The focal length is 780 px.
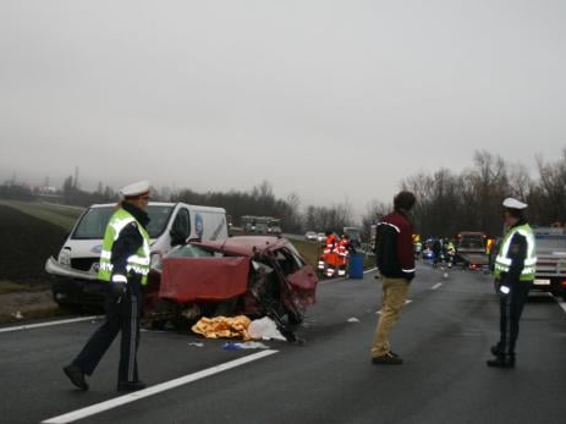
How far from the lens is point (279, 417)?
633 cm

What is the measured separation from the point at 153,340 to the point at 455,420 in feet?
17.6

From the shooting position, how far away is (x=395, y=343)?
11106mm

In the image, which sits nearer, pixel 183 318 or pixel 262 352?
pixel 262 352

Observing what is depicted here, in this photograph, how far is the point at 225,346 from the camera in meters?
10.2

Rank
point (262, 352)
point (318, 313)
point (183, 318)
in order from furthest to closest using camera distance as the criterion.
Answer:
point (318, 313) > point (183, 318) > point (262, 352)

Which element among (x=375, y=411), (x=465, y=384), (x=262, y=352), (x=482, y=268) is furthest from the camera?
(x=482, y=268)

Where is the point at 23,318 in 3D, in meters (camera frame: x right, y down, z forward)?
(-4.35, 1.78, 12.95)

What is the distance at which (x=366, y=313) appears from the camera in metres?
15.5

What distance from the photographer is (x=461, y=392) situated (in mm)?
7608

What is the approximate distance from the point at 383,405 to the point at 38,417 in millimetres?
2948

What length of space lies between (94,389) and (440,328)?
743cm

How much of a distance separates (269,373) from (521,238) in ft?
11.3

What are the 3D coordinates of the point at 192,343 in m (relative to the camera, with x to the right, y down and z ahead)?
(-1.21, 1.77, 10.40)

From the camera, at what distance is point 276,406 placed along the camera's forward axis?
675 cm

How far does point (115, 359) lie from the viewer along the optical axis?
8.91m

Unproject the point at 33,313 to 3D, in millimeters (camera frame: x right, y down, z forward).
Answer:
(-4319, 1758, 13368)

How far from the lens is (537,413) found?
680 centimetres

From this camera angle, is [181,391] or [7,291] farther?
[7,291]

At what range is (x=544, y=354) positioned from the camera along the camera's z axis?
10.4 metres

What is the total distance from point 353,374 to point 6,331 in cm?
550

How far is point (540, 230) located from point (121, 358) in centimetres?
1875
